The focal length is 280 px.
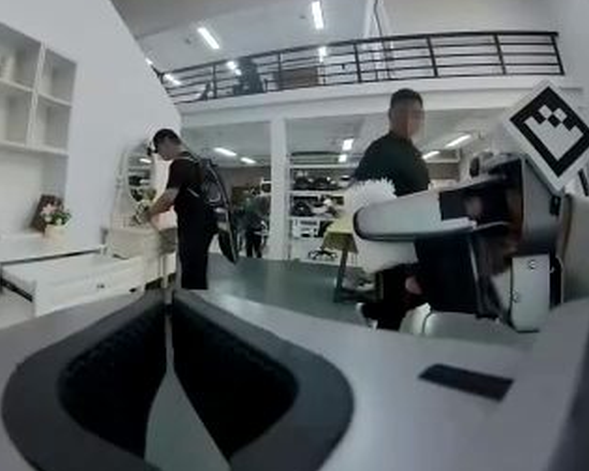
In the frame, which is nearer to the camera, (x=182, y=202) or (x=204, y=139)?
(x=182, y=202)

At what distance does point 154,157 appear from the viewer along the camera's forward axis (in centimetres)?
246.8

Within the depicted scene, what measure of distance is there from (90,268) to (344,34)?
23.150ft

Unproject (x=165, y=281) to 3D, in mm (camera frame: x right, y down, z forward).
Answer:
(-1386, 575, 3027)

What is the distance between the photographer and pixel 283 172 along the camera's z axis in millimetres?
4810

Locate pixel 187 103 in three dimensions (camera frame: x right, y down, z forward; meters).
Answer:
(-1.832, -2.400, 4.550)

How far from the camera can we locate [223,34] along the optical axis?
5000 mm

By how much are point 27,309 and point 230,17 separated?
6.34 m

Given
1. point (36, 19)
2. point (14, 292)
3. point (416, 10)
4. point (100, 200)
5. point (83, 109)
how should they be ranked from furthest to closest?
point (416, 10) > point (100, 200) > point (83, 109) > point (36, 19) > point (14, 292)

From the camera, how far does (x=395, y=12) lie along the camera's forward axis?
455.2cm

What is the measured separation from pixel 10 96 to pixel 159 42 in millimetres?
5427

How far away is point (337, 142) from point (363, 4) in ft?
10.33

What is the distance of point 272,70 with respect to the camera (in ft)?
15.74

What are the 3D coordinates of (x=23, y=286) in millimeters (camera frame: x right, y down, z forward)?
(-856, 244, 677)

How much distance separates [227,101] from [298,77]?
137.8 centimetres

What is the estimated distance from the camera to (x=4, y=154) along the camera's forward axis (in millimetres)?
948

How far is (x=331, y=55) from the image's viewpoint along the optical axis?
4642 millimetres

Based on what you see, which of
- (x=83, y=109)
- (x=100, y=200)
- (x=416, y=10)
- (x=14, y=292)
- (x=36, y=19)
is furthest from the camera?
(x=416, y=10)

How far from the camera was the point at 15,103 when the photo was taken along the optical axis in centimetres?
89.6

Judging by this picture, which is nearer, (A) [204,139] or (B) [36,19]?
(B) [36,19]

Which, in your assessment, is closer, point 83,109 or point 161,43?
point 83,109

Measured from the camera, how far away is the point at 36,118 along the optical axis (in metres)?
1.11

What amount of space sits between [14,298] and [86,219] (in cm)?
123.6
